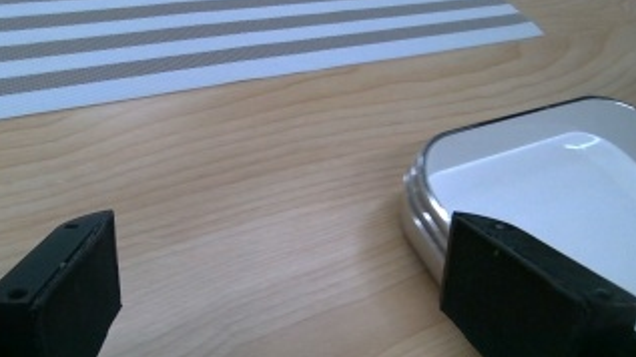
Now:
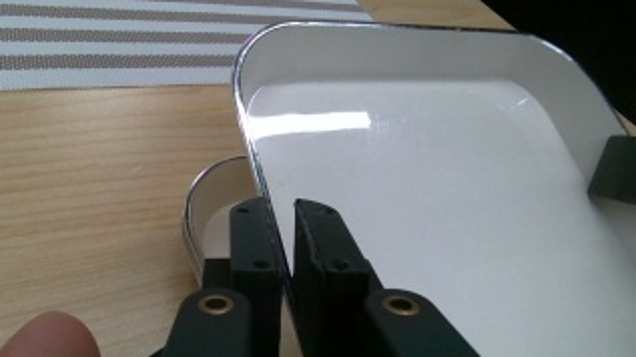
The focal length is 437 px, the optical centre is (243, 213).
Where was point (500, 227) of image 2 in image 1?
out of view
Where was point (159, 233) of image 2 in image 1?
[372, 203]
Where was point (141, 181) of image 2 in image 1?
[342, 159]
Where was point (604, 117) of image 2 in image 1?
out of view
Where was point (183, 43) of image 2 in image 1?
[326, 24]
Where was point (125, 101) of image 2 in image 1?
[302, 86]
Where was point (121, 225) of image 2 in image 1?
[341, 199]
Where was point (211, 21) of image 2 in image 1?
out of view
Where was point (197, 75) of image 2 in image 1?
[349, 55]
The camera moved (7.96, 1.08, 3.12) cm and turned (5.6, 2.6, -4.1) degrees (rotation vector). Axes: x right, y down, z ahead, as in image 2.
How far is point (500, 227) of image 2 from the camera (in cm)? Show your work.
Match in image 1: out of view, so can't triangulate
Depth: about 16.2 cm
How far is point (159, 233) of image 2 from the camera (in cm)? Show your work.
Match in image 1: (372, 203)
Lens distortion: small
Corrected for the turn = (372, 203) rotated by (-5.6, -2.6, 4.1) degrees = (350, 254)
Shift in x = 350 - 159 = 191 px
Pixels from centre = 350 - 243 = 107 px
Depth = (focal length * move right - pixels from centre * move ahead) / shift = (437 * 7.96 - 107 * 3.12) / 191 = (3478.52 - 333.84) / 191 = 3144.68 / 191 = 16.5 cm
